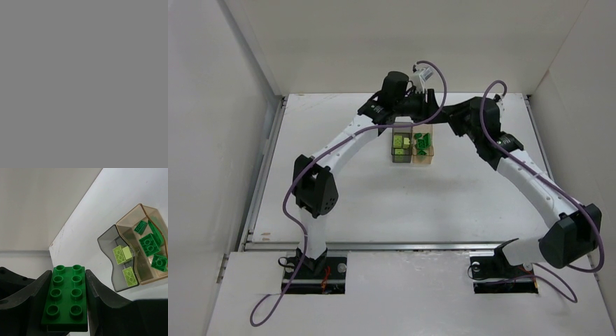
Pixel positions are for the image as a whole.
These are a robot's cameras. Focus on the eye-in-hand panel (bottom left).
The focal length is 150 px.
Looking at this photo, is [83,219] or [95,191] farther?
[83,219]

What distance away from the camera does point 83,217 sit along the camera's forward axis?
0.600 m

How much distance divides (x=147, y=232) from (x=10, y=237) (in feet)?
2.047

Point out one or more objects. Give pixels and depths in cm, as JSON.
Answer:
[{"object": "green two-by-four lego", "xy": [67, 299], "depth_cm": 10.9}]

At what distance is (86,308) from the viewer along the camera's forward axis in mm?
101

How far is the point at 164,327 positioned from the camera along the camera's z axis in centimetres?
3.1

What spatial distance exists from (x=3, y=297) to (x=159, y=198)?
370 mm

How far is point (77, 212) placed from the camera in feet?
2.093

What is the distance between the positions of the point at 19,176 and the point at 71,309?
0.469 meters

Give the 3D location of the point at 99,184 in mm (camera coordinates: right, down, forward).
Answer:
(52, -230, 516)

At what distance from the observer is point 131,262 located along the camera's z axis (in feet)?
1.377

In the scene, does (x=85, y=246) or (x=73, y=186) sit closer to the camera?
(x=73, y=186)

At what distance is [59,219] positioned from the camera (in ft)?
2.278

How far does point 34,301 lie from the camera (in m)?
0.078

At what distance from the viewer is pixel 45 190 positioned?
0.515 meters

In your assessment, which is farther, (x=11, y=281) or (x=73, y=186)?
(x=73, y=186)

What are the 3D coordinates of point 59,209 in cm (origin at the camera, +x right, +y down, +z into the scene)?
(-10.5, -17.9, 62.9)

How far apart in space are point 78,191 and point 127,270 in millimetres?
348
